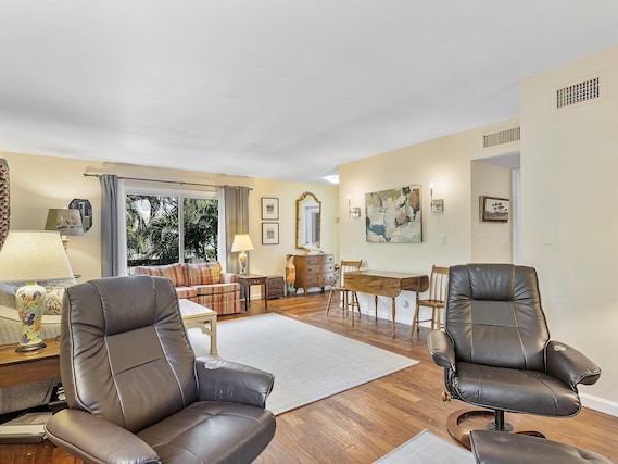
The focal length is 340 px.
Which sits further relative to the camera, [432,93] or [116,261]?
[116,261]

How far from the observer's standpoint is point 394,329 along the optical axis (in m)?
4.15

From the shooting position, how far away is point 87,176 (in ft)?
16.3

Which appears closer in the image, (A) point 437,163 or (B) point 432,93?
(B) point 432,93

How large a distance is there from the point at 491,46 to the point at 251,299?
17.8ft

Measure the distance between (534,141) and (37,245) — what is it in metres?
3.53

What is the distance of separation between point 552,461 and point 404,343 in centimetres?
259

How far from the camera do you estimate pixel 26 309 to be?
197 centimetres

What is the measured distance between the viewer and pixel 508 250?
4.42 metres

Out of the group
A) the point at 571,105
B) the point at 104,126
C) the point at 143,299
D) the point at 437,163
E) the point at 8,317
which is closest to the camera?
the point at 143,299

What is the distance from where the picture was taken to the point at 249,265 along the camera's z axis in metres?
6.41

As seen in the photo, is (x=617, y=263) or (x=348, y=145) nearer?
(x=617, y=263)

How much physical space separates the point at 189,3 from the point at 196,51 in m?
0.45

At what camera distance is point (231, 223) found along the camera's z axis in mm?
6220

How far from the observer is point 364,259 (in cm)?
533

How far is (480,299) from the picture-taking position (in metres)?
2.45

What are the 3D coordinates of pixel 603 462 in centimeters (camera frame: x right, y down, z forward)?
(112, 88, 133)

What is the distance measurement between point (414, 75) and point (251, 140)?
216cm

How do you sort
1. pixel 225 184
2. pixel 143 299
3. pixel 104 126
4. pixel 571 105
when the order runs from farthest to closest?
pixel 225 184 → pixel 104 126 → pixel 571 105 → pixel 143 299

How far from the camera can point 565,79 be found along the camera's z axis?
256 centimetres

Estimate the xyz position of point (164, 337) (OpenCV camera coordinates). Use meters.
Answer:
(-0.77, 0.56, 1.80)

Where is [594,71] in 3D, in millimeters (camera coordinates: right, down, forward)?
(1980, -1116, 2431)

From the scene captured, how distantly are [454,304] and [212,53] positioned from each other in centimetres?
237
